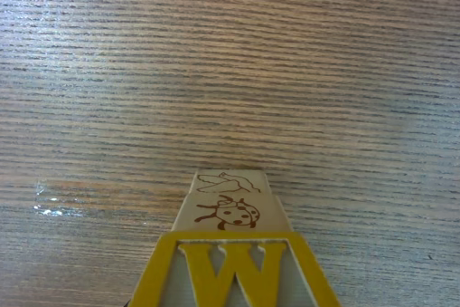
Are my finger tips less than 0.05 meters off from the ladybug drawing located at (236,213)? Yes
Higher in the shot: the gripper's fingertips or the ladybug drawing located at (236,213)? The ladybug drawing located at (236,213)
